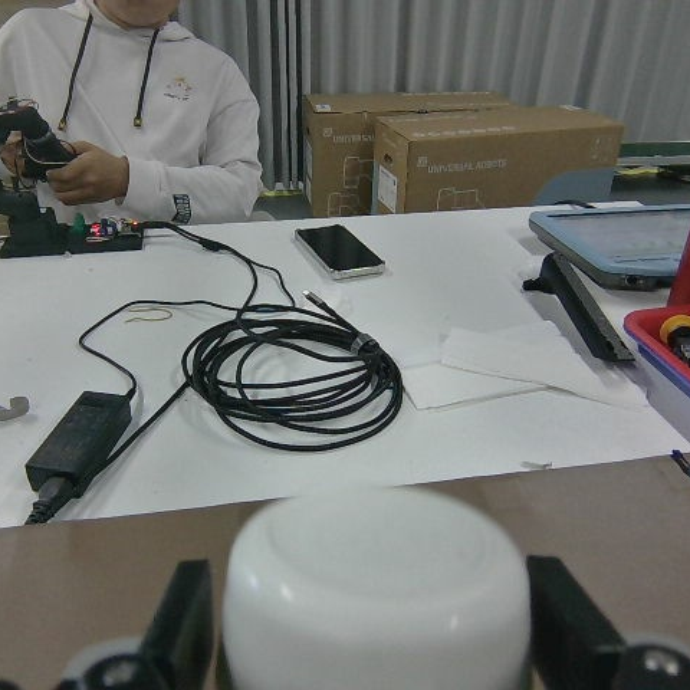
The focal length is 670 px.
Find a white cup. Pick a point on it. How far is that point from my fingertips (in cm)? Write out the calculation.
Where the fingertips would meet: at (365, 585), depth ~ 16.0 cm
White cup: at (373, 588), depth ~ 13.7 cm
Forward = object depth - fingertip depth = 13.7 - 16.0 = -2.3 cm
Right of the fingertips ~ 0.0 cm
Down from the fingertips ~ -0.8 cm
Total distance = sqrt(forward**2 + right**2 + down**2) = sqrt((-2.3)**2 + 0.0**2 + (-0.8)**2) = 2.4 cm
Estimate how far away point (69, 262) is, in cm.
93.1
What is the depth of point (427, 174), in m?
2.509
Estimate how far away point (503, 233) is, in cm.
102.4
